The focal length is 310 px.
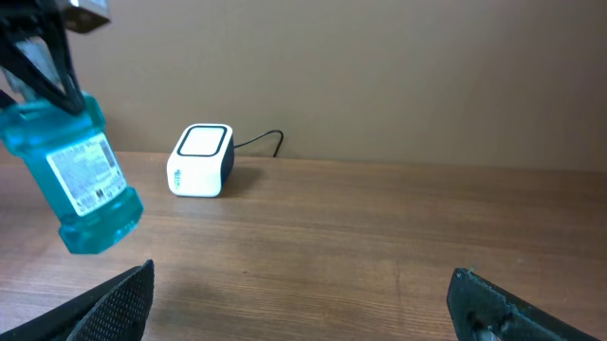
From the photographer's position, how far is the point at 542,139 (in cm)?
55.9

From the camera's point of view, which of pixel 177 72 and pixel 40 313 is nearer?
pixel 40 313

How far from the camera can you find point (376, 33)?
51.6 centimetres

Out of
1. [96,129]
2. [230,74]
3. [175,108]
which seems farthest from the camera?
[175,108]

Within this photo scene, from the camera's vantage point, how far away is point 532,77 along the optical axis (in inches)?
20.28

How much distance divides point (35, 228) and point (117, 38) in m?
0.363

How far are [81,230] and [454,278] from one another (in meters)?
0.261

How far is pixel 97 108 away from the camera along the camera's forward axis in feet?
0.843

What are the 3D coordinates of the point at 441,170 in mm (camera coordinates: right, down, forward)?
(267, 3, 581)

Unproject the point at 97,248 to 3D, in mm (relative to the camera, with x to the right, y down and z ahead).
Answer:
(-164, 64, 245)

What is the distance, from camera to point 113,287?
77mm

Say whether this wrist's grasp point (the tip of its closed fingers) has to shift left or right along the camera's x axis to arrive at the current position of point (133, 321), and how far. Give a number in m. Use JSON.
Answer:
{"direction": "left", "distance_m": 0.046}

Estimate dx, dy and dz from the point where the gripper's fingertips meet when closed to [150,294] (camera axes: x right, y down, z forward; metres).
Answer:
(-0.047, 0.004, 0.000)

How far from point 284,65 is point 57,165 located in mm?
409

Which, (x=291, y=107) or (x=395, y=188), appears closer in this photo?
(x=395, y=188)

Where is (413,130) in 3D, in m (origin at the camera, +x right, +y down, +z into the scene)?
(0.214, -0.074, 0.582)

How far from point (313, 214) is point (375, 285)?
0.489 ft

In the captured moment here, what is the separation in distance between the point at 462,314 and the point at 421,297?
0.261 metres

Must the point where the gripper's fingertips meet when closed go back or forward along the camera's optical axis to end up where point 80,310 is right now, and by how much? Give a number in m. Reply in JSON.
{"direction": "back", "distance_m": 0.029}

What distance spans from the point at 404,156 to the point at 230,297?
432mm

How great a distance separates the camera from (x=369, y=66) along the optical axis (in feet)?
1.775

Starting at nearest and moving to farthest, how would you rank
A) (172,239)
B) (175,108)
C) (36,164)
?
(36,164), (172,239), (175,108)

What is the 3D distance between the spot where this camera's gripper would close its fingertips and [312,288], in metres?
0.252

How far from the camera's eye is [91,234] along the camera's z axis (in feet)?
0.786

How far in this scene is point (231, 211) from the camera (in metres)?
0.462

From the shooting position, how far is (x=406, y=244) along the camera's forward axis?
393 mm
